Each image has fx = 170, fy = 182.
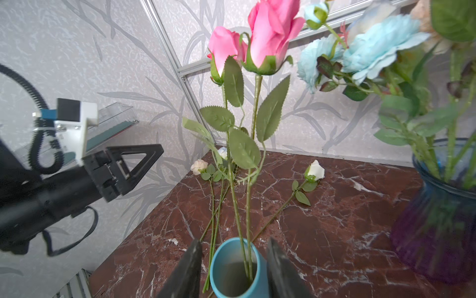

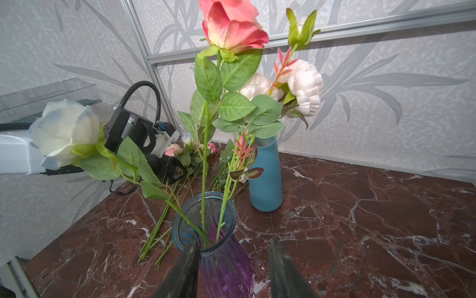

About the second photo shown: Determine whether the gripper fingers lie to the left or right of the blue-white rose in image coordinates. right
